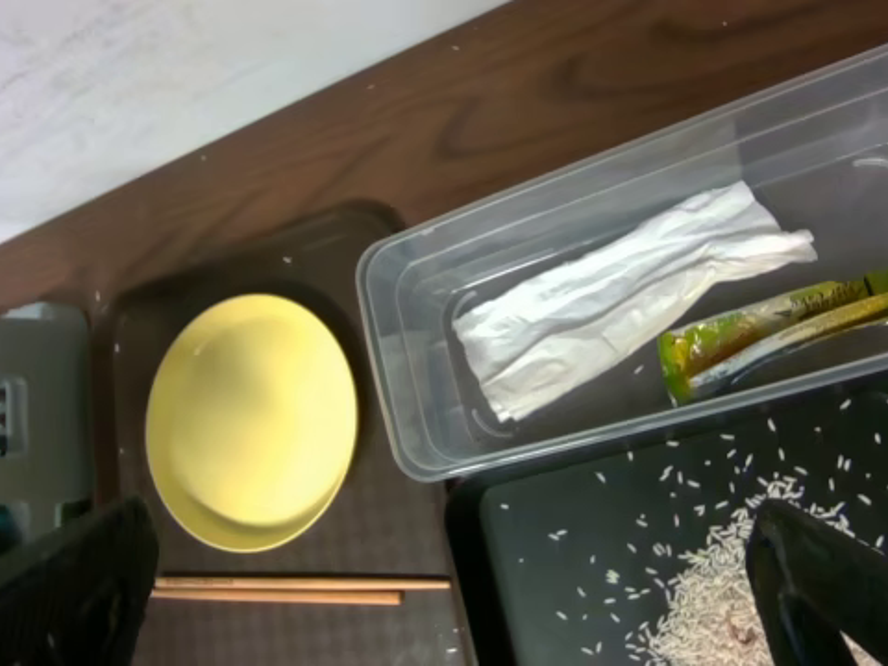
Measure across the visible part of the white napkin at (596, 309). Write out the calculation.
Actual size ≈ 19.8 cm
Edge pixels: (476, 375), (770, 215)
Size in pixels = √((770 - 476)² + (375 - 215)²) = 335 px
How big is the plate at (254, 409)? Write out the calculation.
Actual size ≈ 18.8 cm
Edge pixels: (251, 295), (251, 550)
Size in pixels = 550 - 295 = 255 px
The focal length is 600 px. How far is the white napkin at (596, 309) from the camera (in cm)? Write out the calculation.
Depth = focal length × actual size / size in pixels = 600 × 19.8 / 335 = 35.5 cm
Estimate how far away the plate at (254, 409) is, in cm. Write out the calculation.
Depth = focal length × actual size / size in pixels = 600 × 18.8 / 255 = 44.2 cm
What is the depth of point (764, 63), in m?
0.374
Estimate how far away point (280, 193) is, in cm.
48.7
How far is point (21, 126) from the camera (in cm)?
45.5
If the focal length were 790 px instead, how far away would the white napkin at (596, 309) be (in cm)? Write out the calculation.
Depth = focal length × actual size / size in pixels = 790 × 19.8 / 335 = 46.7 cm
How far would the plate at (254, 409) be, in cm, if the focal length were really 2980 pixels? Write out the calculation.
Depth = focal length × actual size / size in pixels = 2980 × 18.8 / 255 = 219.7 cm
